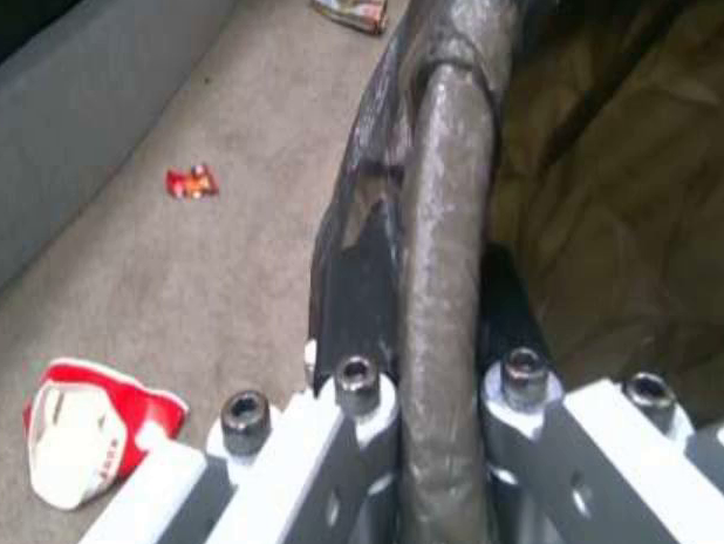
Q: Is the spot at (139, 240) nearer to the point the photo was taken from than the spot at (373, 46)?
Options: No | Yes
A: Yes
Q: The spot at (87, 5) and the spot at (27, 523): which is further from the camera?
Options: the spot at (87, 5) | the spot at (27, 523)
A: the spot at (87, 5)
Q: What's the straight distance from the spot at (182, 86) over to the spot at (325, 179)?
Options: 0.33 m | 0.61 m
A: 0.33 m
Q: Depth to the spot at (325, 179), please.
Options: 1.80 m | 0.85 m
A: 0.85 m
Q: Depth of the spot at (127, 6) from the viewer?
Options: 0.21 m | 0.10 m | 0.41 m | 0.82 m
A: 0.82 m
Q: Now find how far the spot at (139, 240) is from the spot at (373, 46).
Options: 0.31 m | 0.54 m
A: 0.54 m
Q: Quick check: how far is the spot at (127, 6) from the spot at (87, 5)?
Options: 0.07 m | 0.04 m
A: 0.07 m
